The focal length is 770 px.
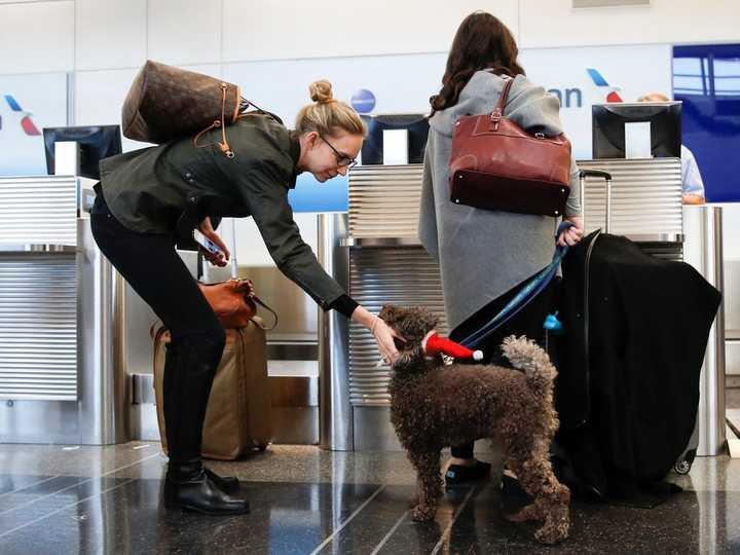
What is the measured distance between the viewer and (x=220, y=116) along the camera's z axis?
2.28 m

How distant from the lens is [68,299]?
12.0 feet

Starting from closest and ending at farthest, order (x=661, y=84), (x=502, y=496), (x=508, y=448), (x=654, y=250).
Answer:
(x=508, y=448), (x=502, y=496), (x=654, y=250), (x=661, y=84)

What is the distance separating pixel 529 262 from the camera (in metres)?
2.19

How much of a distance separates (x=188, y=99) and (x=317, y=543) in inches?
51.7

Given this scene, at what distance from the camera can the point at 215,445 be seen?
10.5ft

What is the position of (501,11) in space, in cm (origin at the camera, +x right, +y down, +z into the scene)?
(104, -211, 607)

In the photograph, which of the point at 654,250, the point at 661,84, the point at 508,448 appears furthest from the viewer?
the point at 661,84

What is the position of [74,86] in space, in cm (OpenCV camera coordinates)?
(-257, -166, 667)

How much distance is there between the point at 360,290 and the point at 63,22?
4.84m

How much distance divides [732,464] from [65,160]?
348cm

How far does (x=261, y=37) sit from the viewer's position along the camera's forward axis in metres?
6.40

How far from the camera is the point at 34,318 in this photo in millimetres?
3677

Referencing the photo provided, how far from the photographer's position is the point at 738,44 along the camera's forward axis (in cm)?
576

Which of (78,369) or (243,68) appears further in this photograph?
(243,68)

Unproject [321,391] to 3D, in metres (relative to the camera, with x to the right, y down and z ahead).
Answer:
(-0.22, 0.51, 3.45)

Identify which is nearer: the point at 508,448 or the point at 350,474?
the point at 508,448

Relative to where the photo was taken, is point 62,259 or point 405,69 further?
point 405,69

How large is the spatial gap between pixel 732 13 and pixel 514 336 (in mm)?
4869

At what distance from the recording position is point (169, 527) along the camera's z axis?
2.25 meters

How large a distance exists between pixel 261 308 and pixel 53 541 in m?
3.82

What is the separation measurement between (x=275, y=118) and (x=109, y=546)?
1329 mm

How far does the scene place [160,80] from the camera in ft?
7.21
